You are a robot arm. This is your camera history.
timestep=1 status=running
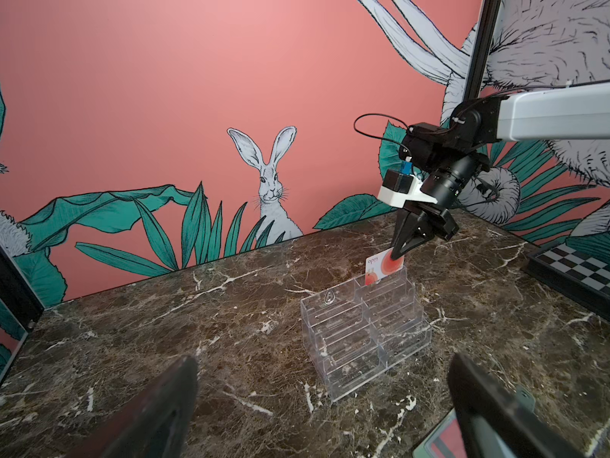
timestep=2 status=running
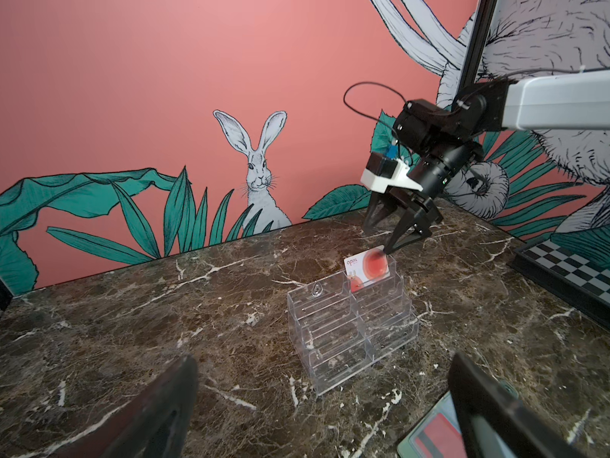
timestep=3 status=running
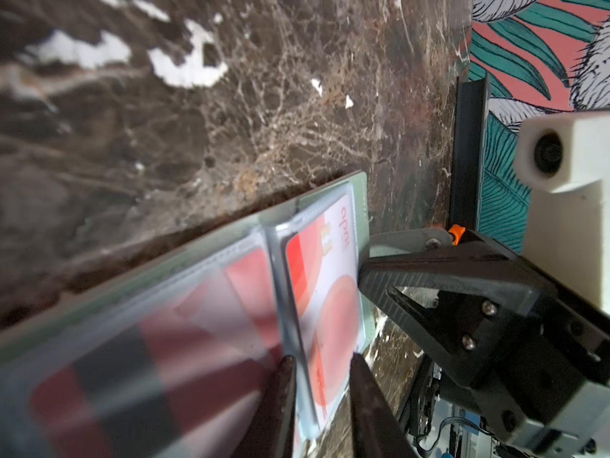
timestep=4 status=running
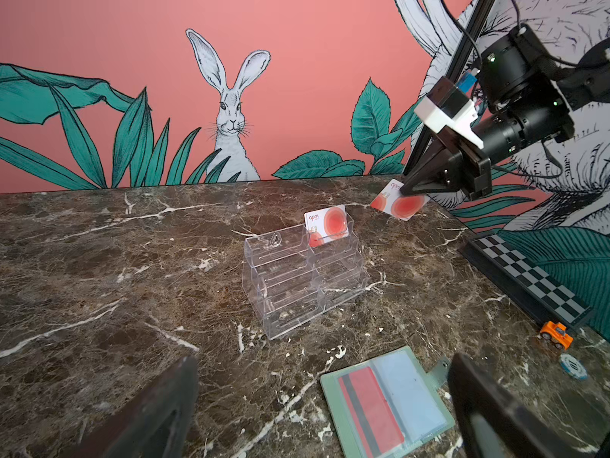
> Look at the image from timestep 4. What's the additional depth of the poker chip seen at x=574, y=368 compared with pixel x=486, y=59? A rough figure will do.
125mm.
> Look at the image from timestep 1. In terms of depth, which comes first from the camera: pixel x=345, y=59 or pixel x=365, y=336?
Pixel x=365, y=336.
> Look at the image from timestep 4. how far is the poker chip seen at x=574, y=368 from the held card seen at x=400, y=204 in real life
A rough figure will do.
420mm.
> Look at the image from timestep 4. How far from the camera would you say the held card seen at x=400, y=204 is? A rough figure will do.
389mm.
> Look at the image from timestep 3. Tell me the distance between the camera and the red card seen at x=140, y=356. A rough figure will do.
58mm.
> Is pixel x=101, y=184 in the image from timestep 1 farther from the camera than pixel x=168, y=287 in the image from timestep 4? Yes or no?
Yes.
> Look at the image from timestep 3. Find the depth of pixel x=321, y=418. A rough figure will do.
117mm.
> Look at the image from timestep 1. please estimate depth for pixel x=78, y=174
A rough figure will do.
516mm.
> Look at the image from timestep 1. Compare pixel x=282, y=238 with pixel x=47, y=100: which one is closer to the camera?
Pixel x=47, y=100.
